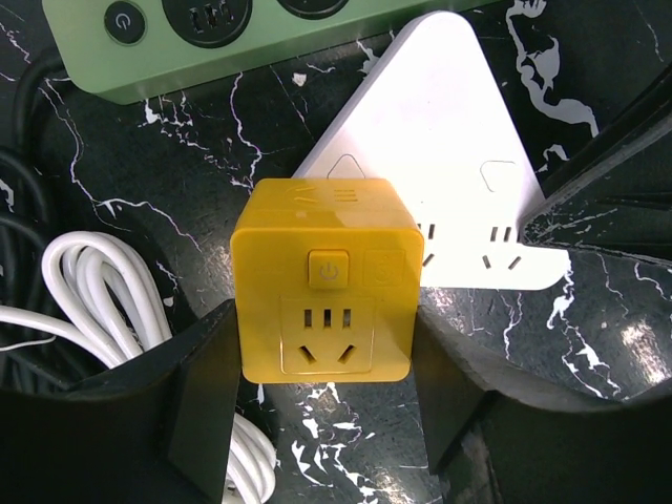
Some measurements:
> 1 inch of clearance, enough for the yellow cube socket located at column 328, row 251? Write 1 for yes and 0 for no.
0
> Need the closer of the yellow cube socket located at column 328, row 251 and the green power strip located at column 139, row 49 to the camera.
the yellow cube socket
